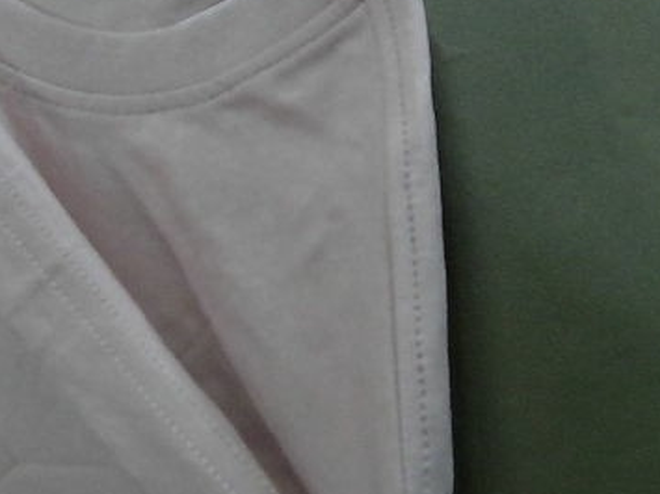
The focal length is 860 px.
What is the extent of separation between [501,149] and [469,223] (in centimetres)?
1.8

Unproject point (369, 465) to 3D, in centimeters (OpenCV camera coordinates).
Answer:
(0.8, 4.4, 17.9)

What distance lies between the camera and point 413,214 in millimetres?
183

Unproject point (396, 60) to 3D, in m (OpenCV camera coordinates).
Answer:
(0.015, -0.042, 0.192)

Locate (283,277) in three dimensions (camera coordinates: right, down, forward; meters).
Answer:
(-0.011, 0.007, 0.195)

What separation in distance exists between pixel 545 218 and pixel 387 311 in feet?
0.14

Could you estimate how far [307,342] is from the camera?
0.19 meters

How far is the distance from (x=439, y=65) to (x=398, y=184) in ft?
0.10

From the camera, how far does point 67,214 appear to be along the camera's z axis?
209 mm

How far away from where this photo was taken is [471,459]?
193mm

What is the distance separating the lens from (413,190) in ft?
0.61

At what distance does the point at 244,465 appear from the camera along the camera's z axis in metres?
0.18

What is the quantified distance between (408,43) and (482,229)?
4.5 cm

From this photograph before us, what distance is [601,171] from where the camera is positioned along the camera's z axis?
0.19 metres

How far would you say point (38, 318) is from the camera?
0.20 m

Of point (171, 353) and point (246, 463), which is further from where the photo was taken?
point (171, 353)

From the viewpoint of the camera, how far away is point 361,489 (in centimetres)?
17.8

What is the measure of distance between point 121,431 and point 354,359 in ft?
0.17

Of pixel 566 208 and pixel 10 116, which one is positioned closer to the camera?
pixel 566 208

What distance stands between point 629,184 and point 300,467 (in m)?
0.09
